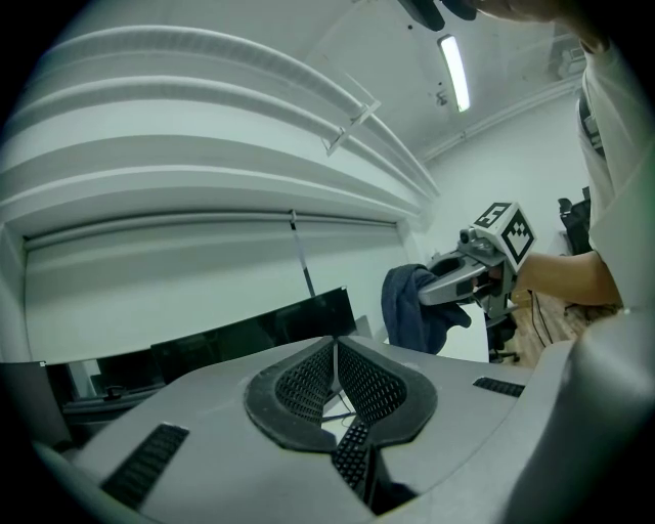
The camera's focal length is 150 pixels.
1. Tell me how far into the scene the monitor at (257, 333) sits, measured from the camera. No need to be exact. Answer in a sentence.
From the lens, the monitor at (257, 333) is about 36 cm away.
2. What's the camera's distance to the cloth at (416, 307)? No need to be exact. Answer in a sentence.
The cloth at (416, 307) is at a depth of 19 cm.
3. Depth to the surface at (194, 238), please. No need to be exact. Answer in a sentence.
The surface at (194, 238) is at a depth of 64 cm.
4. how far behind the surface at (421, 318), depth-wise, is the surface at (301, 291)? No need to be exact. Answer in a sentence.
Taking the surface at (421, 318) as the reference, the surface at (301, 291) is farther away by 78 cm.
